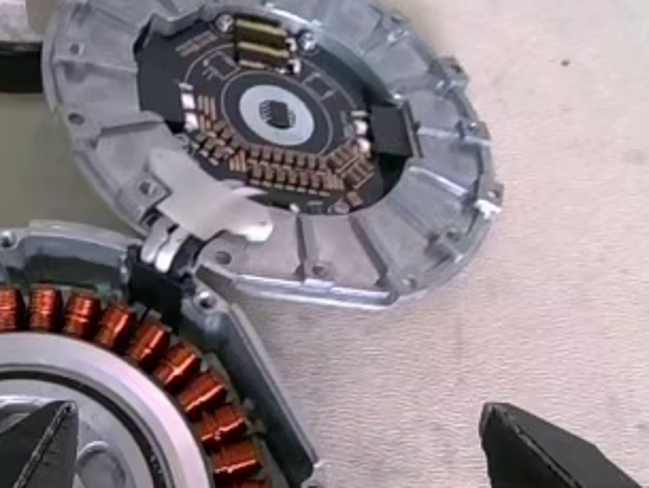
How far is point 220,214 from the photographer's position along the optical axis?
0.136m

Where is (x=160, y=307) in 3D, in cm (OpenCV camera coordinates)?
(-2.6, 1.0, 13.3)

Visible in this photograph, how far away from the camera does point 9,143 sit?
0.168m

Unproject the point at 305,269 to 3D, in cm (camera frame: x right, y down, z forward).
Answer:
(-0.3, 0.4, 13.6)

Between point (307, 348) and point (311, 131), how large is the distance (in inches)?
1.67

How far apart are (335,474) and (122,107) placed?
0.242 feet

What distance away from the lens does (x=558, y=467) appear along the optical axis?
0.091m

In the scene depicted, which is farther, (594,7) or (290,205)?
(594,7)

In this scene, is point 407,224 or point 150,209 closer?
point 150,209

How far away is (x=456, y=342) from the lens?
0.544 feet

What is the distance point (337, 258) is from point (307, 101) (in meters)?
0.042

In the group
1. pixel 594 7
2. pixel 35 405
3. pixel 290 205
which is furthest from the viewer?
pixel 594 7

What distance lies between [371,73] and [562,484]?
11.4cm

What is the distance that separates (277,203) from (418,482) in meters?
0.055

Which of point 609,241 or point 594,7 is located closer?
point 609,241

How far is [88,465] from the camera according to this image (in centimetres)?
11.8

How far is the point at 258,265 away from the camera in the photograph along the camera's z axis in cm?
13.6

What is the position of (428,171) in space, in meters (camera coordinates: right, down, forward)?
(0.020, -0.014, 0.169)

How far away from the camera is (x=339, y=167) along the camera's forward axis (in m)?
0.165

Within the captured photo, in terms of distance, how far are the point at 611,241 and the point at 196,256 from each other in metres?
0.096

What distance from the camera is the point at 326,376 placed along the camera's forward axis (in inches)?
6.17

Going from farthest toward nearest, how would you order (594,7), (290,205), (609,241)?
(594,7)
(609,241)
(290,205)

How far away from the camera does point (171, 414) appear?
12.4cm
